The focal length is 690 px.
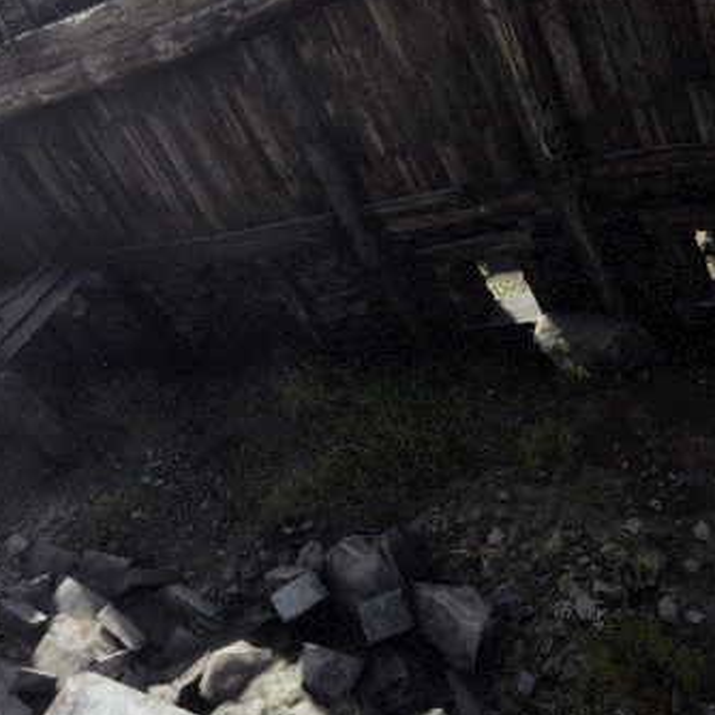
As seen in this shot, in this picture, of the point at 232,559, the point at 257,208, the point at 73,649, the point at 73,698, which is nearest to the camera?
the point at 73,698

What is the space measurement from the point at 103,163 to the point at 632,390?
6.94 metres

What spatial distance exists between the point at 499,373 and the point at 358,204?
245cm

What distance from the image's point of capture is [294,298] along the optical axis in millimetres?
9097

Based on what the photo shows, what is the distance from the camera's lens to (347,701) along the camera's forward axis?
5.32 metres

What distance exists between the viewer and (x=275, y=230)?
8286 millimetres

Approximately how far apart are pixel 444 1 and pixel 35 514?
7.96 meters

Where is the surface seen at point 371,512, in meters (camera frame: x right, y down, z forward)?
(0.19, 1.48, 7.09)

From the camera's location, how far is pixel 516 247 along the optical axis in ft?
22.6

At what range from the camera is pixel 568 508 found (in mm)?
6028

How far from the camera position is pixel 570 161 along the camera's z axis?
5934mm

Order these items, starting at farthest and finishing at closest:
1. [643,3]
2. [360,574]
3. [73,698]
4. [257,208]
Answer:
[257,208], [360,574], [643,3], [73,698]

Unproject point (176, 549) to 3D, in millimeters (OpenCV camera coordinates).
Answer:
(-1886, 1982, 8030)

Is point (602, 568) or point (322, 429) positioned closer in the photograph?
point (602, 568)

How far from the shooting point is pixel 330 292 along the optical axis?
8.71 meters

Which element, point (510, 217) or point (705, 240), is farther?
point (705, 240)

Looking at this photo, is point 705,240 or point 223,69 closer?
point 223,69

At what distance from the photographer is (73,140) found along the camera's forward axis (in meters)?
8.79

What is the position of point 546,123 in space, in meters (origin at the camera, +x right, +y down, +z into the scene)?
(1.69, -2.10, 5.71)

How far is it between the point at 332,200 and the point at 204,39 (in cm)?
206

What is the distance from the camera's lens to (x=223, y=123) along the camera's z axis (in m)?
7.52

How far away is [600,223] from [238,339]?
5.78 metres

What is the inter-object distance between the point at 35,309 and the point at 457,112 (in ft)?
23.3
